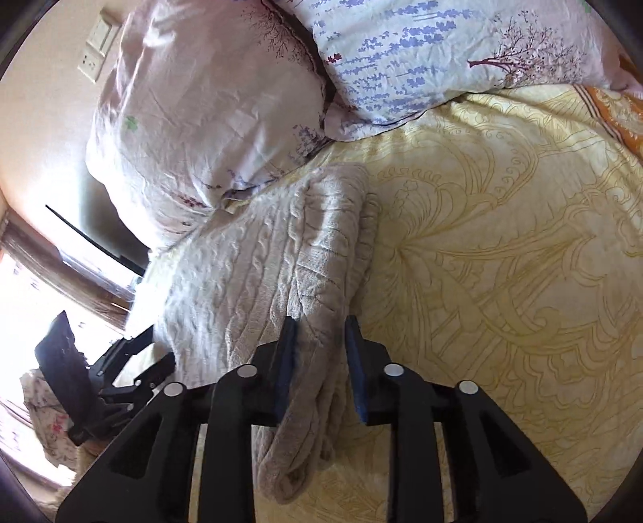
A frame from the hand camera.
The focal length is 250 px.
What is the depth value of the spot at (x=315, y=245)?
~13.2 cm

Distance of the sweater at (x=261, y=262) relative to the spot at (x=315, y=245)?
~4.6 cm

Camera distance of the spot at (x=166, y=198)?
~28.7 cm

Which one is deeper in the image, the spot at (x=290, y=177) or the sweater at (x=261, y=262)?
the spot at (x=290, y=177)

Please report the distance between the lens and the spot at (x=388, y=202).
~14.9 cm

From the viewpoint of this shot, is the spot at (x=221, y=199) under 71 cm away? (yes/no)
yes

